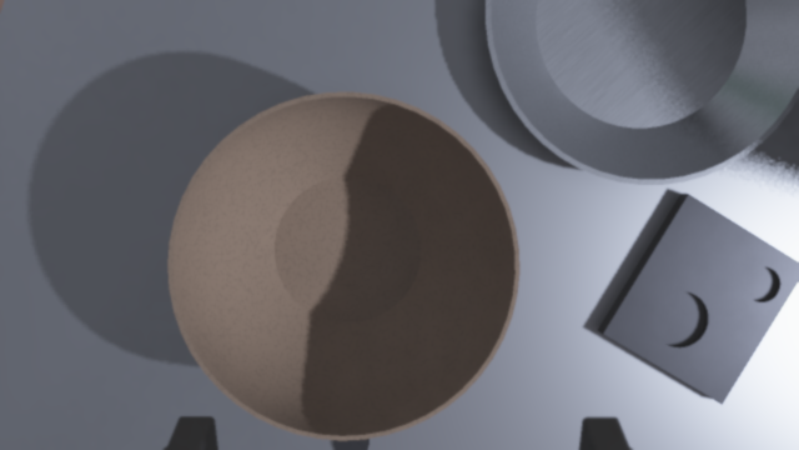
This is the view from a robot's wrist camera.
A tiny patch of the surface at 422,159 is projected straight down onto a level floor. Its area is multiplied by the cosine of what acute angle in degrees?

54

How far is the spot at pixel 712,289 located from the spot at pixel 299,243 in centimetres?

27

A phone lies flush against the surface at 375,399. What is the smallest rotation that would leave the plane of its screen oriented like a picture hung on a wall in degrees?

21

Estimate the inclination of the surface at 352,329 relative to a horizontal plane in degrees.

39

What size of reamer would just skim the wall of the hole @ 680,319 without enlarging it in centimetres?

4

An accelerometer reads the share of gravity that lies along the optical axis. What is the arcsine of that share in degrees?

84

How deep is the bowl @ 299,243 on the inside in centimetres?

9

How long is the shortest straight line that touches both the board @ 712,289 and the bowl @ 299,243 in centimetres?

9

